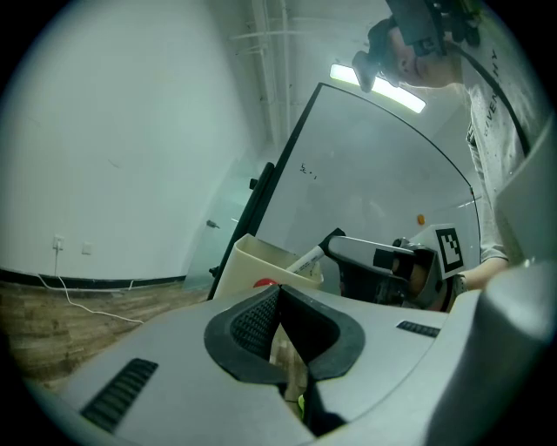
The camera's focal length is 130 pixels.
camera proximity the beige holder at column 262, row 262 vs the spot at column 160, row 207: The beige holder at column 262, row 262.
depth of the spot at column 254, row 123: 210.2 cm.
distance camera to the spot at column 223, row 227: 228.9 cm.
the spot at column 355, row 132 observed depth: 34.6 cm.
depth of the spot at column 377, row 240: 26.5 cm.
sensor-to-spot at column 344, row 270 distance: 17.6 cm.
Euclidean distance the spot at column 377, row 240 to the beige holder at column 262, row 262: 27.8 cm.
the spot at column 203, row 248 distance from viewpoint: 193.1 cm.
